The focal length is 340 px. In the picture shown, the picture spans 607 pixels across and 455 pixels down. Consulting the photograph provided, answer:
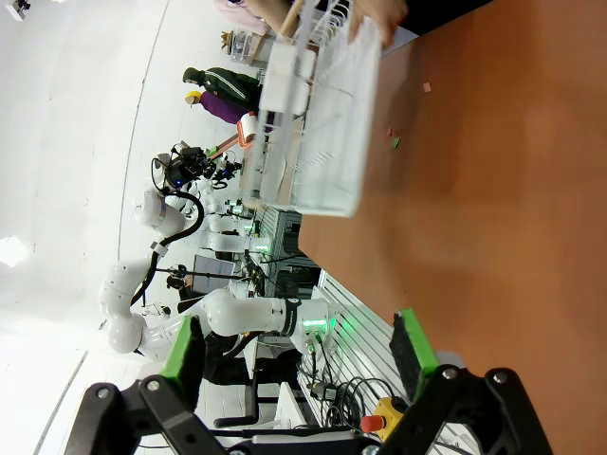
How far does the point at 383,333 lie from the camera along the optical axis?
0.841 m

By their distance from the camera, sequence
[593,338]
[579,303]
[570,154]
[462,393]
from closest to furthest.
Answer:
[462,393] → [593,338] → [579,303] → [570,154]

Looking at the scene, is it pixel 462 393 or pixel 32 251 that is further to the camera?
pixel 32 251

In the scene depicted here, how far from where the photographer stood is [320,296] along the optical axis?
124.3 cm

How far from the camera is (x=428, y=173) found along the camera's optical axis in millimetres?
605

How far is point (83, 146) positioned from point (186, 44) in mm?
1754

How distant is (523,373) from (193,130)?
408.1cm

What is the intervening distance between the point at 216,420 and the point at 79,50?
4568 millimetres

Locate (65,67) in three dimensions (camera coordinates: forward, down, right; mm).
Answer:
(3144, -2054, -2939)

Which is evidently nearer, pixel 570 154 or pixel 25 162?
pixel 570 154

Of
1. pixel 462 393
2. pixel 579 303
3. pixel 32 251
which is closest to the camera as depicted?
pixel 462 393

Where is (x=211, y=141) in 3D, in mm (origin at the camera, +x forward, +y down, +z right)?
(3915, -1109, -1116)

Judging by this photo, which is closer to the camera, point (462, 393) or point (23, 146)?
point (462, 393)

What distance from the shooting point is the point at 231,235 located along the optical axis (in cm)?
307.3

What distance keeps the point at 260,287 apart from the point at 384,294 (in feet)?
6.426

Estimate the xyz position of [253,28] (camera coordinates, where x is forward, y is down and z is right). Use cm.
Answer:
(301.7, -207.4, -51.0)

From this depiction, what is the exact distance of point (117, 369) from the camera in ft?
9.647

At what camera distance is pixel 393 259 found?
2.268 feet

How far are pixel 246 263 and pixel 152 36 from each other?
3.023 m

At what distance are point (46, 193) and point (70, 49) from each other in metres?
1.837

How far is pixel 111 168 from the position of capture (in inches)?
142.25

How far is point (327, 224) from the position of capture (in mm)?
1110

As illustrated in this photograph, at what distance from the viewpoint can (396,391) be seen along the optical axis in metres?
0.721
